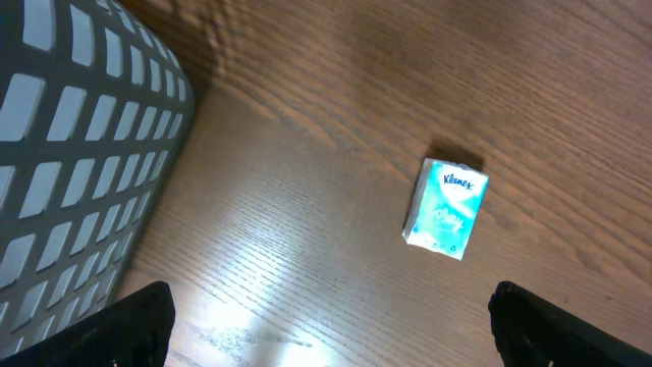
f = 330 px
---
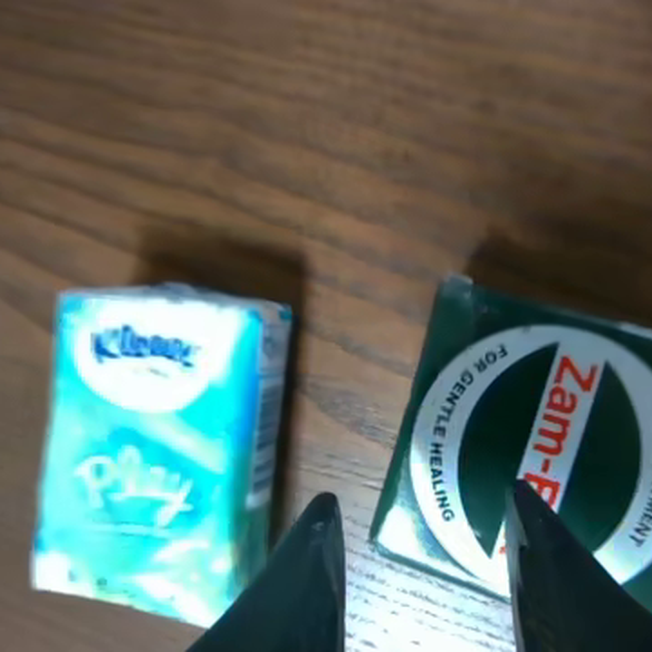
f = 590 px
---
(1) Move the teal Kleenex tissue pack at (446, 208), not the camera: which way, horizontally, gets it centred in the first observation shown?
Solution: Left
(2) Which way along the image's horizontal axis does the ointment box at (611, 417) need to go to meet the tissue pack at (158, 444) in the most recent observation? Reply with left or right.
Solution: Left
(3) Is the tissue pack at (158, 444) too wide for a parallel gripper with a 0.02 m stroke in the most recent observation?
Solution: Yes
